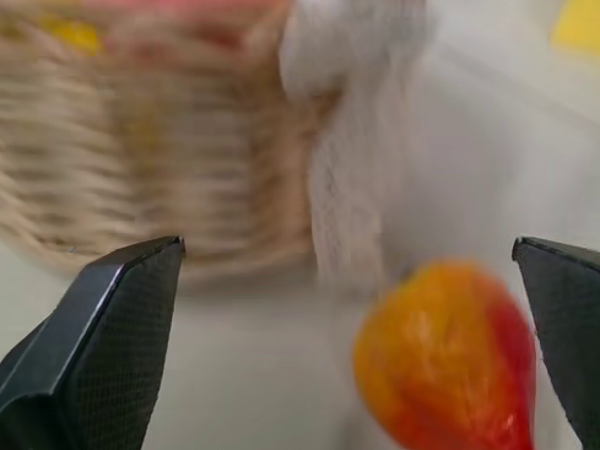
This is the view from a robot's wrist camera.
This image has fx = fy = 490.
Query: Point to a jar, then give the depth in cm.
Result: no jar in view
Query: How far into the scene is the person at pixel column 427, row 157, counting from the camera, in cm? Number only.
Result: no person in this image
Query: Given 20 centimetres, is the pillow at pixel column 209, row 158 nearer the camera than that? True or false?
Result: no pillow in view
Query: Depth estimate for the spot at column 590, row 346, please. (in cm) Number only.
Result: 7.4
